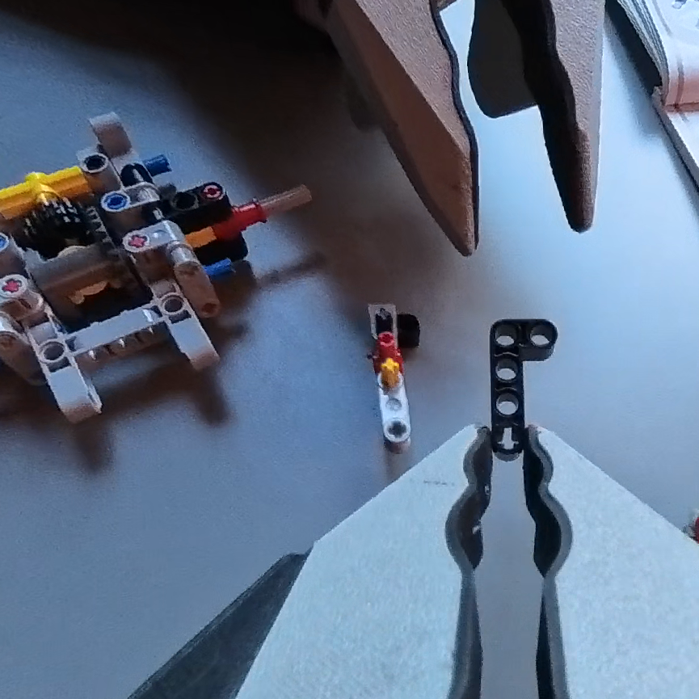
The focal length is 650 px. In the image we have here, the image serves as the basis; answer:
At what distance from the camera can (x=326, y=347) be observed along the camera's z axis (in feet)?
0.709

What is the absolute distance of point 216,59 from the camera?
29.3cm

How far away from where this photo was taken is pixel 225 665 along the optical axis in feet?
0.254

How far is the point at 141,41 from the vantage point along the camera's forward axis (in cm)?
29.9

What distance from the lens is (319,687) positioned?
0.235 feet

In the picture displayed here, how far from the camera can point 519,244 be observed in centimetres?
23.5

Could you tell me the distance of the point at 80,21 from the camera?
1.006 feet

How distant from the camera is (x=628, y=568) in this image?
82 mm
